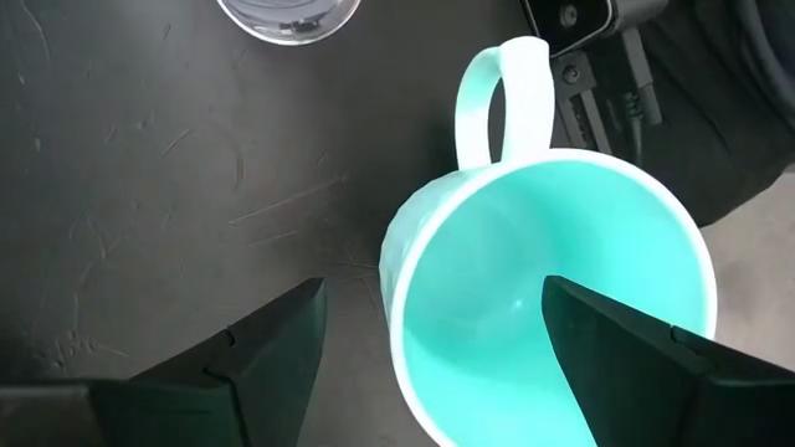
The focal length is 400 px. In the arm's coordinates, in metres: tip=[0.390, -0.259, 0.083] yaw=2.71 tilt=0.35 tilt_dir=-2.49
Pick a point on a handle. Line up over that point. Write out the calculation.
Handle: pixel (514, 61)
Where the gripper would land: (392, 260)
Error right in the image ≈ 0.022 m
Error up in the image ≈ 0.065 m
Image right, in the arm's axes = (cos(yaw), sin(yaw)) = (cos(2.71), sin(2.71)) = (-0.908, 0.418)
Image up, in the arm's axes = (-sin(yaw), cos(yaw)) = (-0.418, -0.908)
Move = error right × image right + error up × image up = 0.022 × (-0.908, 0.418) + 0.065 × (-0.418, -0.908) = (-0.047, -0.050) m
Target = tip + move = (0.390, -0.259) + (-0.047, -0.050) = (0.343, -0.309) m
Distance to move = √((-0.047)² + (-0.050)²) = 0.069 m
Already lined up (within 0.02 m)? 0.069 ≥ 0.02, so no
